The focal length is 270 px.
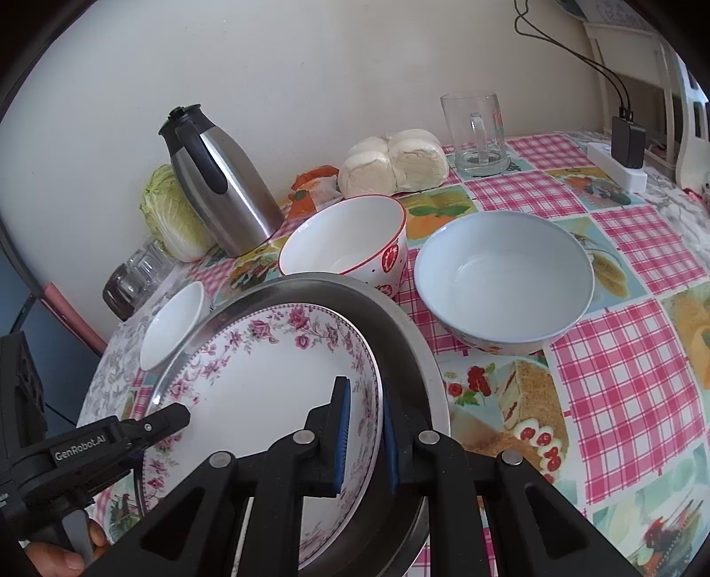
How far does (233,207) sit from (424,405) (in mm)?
395

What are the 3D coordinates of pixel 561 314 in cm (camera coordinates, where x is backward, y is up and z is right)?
(-12.8, -0.1, 11.7)

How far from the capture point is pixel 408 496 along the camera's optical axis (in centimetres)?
6.4

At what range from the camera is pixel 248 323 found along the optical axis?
193mm

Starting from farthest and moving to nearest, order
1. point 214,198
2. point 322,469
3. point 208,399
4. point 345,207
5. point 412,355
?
point 214,198 > point 345,207 > point 208,399 > point 412,355 > point 322,469

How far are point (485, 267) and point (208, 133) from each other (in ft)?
1.337

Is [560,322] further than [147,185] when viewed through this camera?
No

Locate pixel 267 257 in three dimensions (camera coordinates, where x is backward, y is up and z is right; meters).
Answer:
(-0.367, 0.079, -0.131)

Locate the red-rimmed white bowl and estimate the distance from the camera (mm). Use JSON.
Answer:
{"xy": [346, 240], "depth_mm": 265}

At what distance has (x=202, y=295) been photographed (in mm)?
244

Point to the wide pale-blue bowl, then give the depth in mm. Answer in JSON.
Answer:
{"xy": [501, 280], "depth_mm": 170}

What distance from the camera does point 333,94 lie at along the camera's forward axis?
0.387m

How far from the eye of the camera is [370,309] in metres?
0.150

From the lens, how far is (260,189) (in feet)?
1.280

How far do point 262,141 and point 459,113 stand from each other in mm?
393

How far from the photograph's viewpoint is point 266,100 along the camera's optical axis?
1.266ft

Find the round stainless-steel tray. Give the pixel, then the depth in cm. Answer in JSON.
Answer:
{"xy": [399, 329], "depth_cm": 13.1}

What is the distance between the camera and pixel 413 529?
7.2 centimetres

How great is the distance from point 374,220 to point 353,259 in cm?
4.7

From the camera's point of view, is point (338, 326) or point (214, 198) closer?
point (338, 326)
